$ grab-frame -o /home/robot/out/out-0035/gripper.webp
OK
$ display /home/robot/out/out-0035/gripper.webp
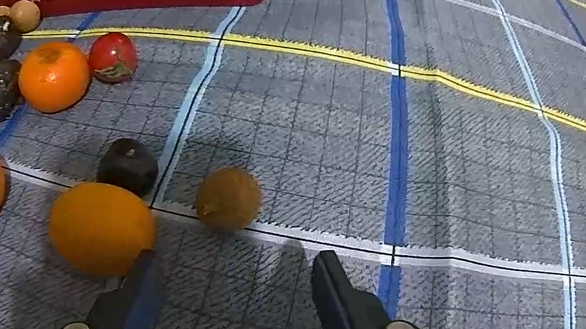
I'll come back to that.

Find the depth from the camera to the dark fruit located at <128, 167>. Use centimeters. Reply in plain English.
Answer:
Along the camera's viewing axis, the dark fruit located at <128, 167> is 15.0 centimetres out.
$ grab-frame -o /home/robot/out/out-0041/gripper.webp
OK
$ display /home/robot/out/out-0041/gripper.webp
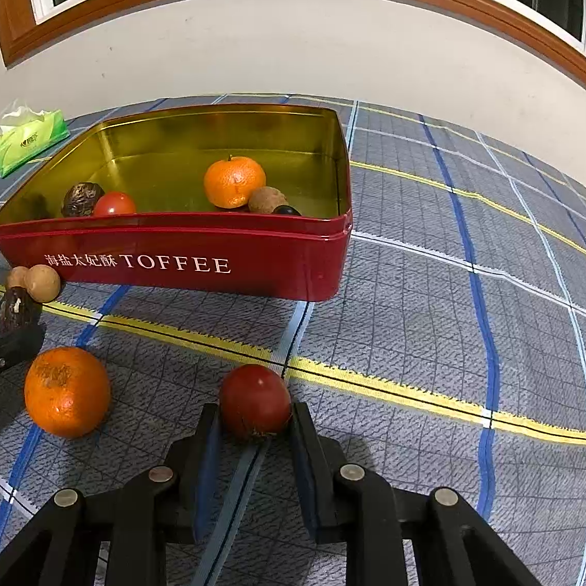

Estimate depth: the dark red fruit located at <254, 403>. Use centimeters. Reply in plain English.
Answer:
The image puts the dark red fruit located at <254, 403> at a depth of 11.0 centimetres.
